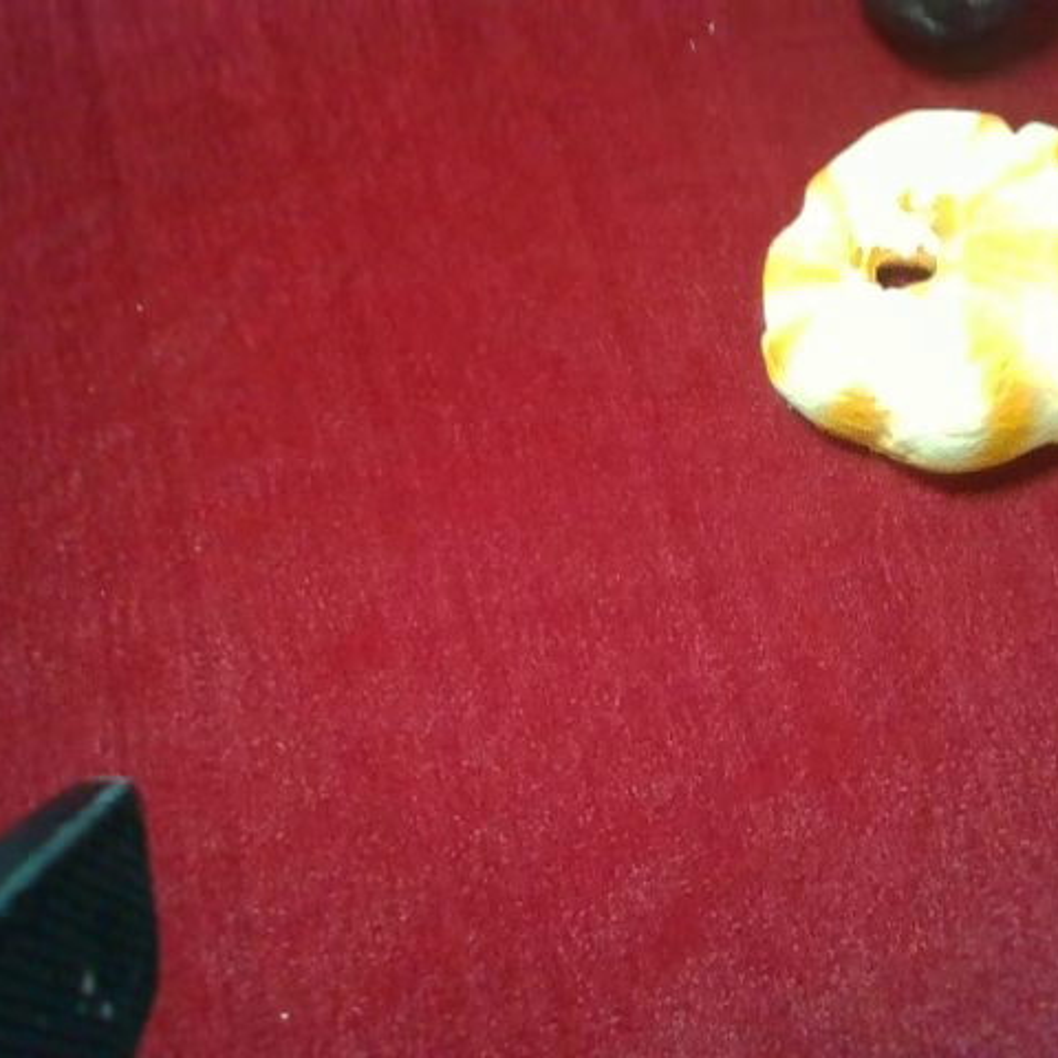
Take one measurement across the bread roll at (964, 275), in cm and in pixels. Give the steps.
Actual span: about 10.5 cm
Edge pixels: (964, 111), (964, 472)
Apparent span = 472 - 111 = 361 px
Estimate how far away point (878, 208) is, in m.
0.387
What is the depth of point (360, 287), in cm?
40.8
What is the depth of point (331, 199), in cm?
41.9
